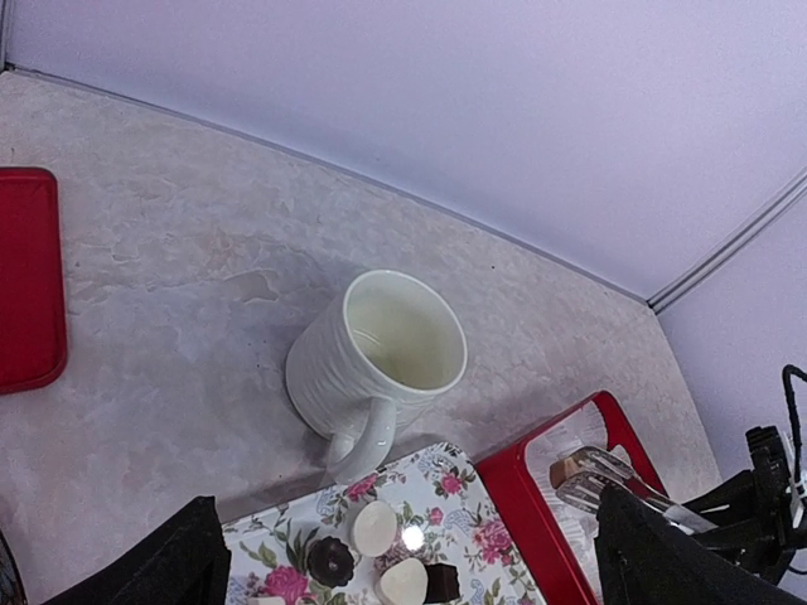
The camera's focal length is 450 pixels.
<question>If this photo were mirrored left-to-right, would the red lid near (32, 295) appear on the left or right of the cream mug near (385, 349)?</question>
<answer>right</answer>
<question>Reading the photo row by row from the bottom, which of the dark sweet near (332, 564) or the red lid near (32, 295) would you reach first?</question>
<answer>the dark sweet</answer>
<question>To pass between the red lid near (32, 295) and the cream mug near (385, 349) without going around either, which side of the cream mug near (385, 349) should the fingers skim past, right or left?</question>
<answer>left</answer>
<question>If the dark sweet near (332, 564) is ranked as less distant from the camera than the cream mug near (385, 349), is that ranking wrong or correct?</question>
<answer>correct</answer>
